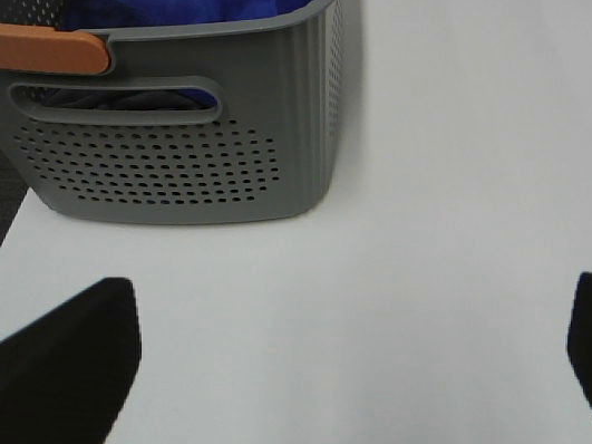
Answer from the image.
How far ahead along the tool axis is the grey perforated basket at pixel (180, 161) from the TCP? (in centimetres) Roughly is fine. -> 24 centimetres
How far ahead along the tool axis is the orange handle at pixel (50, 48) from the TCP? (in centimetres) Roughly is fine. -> 19 centimetres
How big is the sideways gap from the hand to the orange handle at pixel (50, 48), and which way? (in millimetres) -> Left 151 millimetres
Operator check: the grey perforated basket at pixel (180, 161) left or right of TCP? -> Left
